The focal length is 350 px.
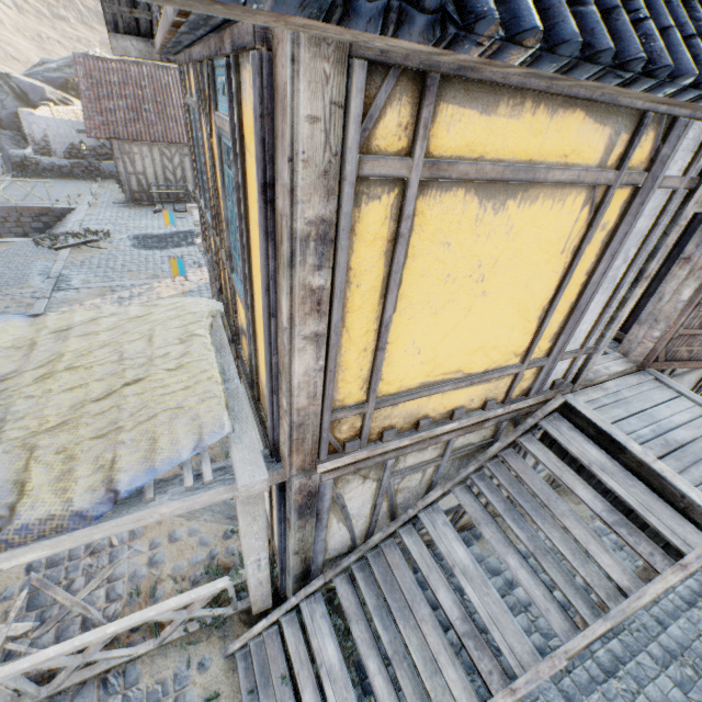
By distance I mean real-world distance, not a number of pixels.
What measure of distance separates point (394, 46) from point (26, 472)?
3.60 m

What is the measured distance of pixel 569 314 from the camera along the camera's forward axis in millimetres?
3418

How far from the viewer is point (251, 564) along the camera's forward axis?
386cm

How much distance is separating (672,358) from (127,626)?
24.4 feet

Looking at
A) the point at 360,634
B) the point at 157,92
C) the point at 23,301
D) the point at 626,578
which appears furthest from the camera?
the point at 157,92

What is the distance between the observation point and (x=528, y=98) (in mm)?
1945

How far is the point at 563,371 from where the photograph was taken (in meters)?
4.12

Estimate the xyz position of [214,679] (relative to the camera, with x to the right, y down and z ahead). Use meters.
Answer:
(-1.60, 3.85, 4.11)

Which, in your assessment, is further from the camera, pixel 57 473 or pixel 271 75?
pixel 57 473

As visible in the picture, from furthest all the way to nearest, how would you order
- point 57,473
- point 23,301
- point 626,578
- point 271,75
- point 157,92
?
point 157,92, point 23,301, point 626,578, point 57,473, point 271,75

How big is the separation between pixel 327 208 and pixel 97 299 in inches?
453

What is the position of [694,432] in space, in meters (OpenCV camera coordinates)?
(3.86, 0.92, 3.94)

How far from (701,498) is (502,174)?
3454 mm

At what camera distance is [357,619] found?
3902mm

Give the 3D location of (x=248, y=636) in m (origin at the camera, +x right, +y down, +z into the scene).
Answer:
(-1.25, 3.49, 4.28)

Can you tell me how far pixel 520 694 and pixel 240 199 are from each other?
15.3 feet

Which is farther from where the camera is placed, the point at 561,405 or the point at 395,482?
the point at 561,405

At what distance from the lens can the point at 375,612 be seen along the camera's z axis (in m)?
3.85

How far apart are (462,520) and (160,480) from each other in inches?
182

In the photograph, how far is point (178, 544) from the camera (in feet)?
17.3

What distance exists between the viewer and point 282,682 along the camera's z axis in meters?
3.85

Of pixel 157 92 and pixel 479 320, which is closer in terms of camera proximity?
pixel 479 320

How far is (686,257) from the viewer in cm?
422
